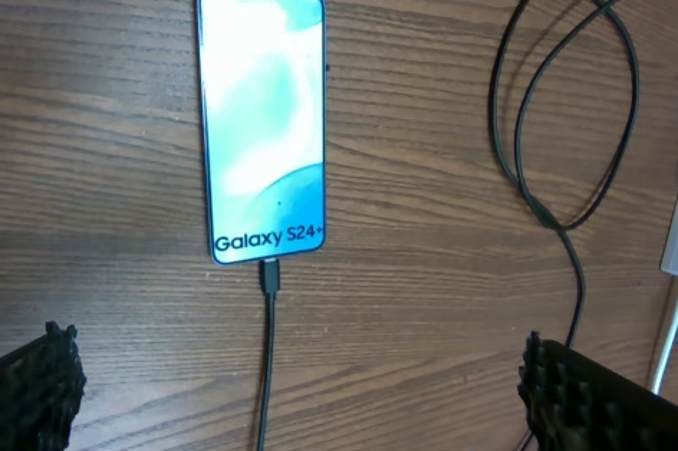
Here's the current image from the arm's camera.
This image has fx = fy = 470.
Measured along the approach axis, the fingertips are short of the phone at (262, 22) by 21 cm.
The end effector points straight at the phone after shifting 2 cm left and 4 cm up.
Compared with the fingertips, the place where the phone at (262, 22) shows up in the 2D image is higher.
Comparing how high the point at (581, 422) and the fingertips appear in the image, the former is lower.
